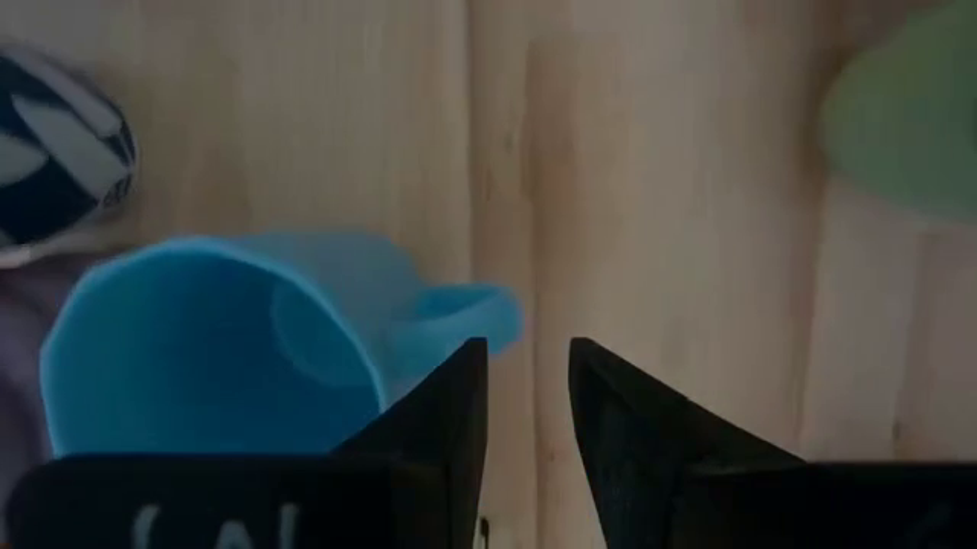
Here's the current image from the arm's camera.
forward distance from the jaw tips along the gripper's axis to the bright blue mug located at (310, 345): 9.0 cm
the bright blue mug located at (310, 345) horizontal offset from tool tip: left 8.7 cm
